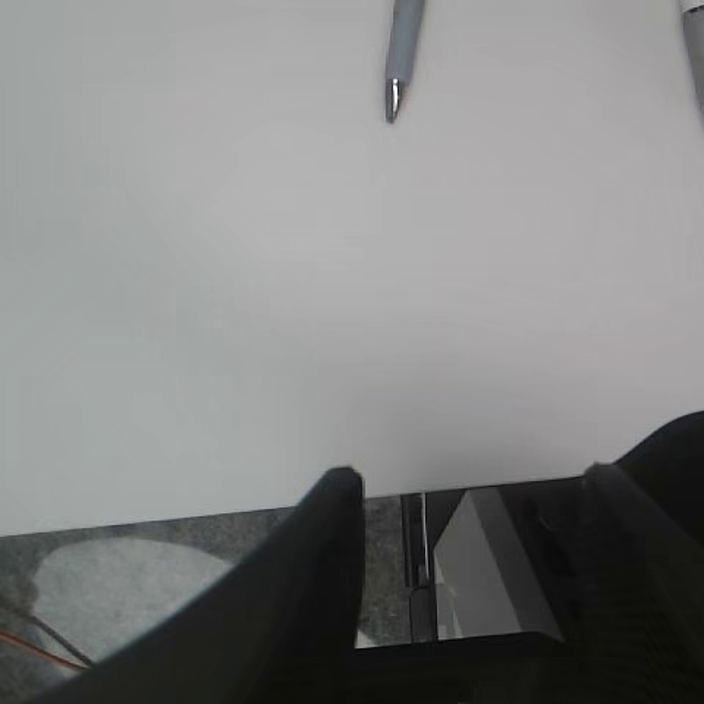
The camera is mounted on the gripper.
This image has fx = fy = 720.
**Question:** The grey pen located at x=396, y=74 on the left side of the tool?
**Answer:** yes

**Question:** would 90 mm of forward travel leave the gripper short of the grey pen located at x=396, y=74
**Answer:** yes

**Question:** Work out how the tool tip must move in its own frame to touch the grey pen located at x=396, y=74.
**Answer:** 29 mm to the left, 64 mm up, 207 mm forward

